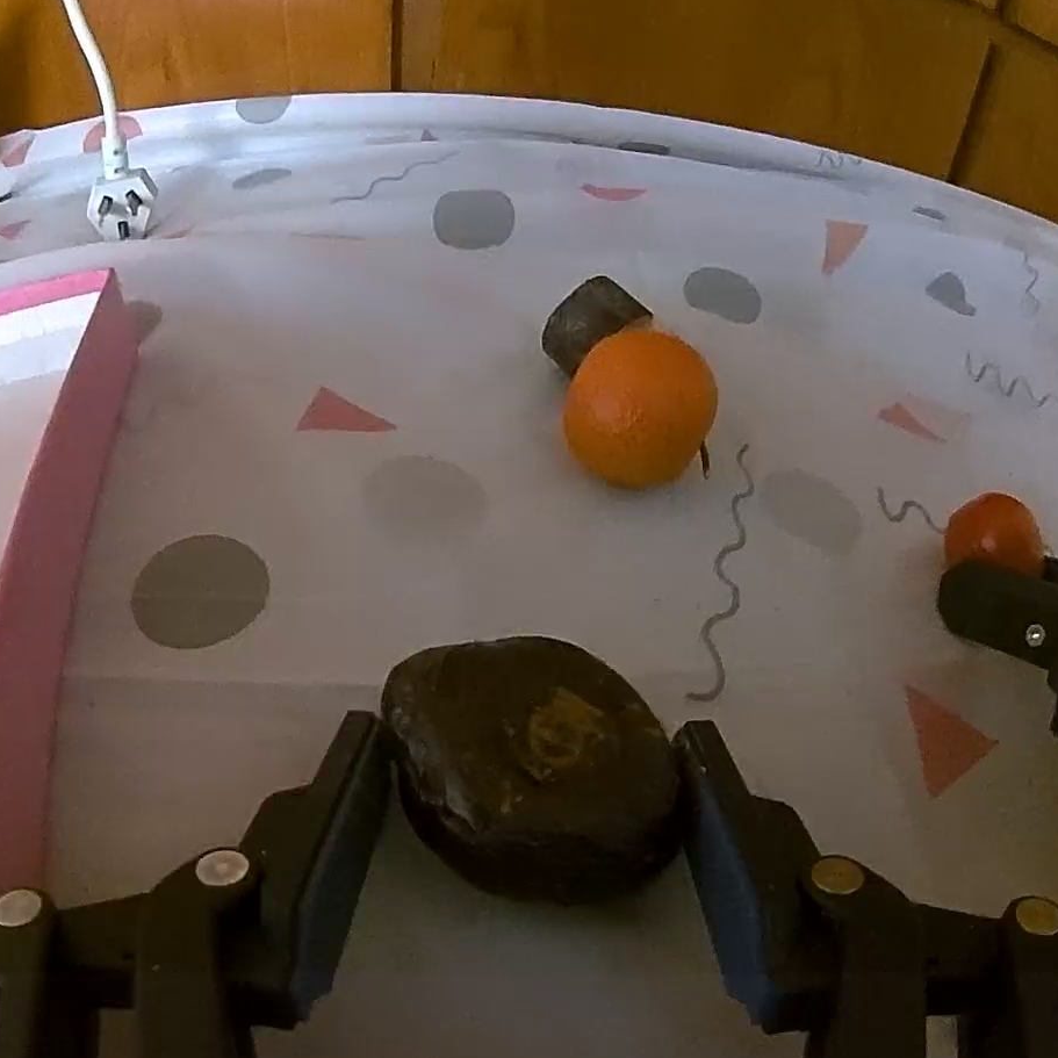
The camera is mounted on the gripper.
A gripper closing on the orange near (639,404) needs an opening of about 3 cm.
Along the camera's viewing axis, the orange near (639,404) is 16 cm out.
